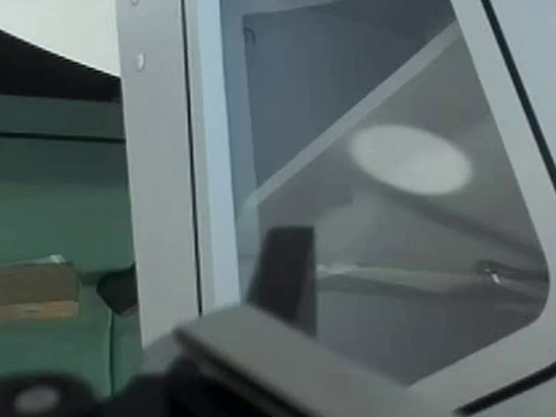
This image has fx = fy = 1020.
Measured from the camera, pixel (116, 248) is 5.9 feet away.
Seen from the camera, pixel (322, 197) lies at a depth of 1.1 feet.
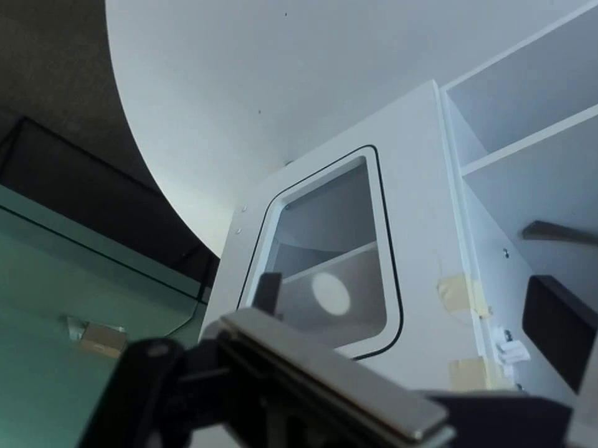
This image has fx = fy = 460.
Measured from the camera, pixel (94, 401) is 5.9 feet away.
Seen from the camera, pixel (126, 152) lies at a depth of 5.3 feet.
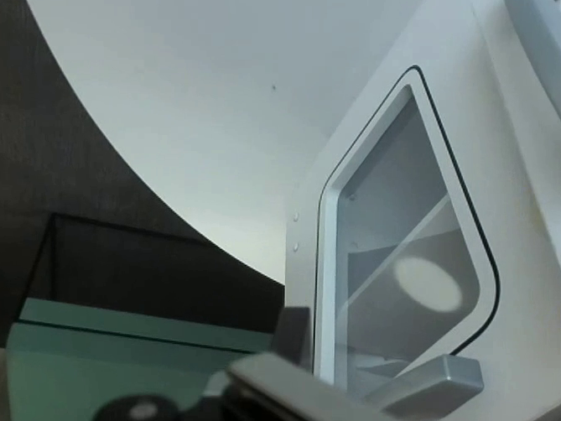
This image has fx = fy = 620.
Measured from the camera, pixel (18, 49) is 4.5 feet away.
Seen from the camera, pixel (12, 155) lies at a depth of 5.2 feet.
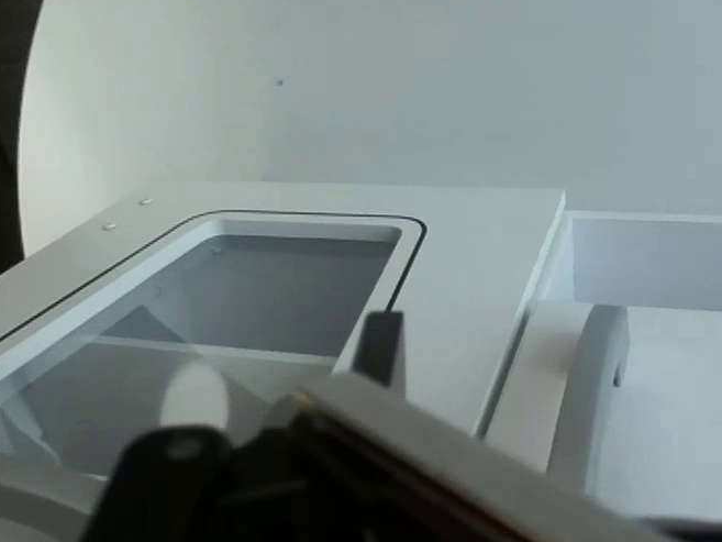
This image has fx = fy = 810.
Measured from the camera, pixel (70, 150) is 2.0 feet away.
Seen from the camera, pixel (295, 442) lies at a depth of 0.4 feet.
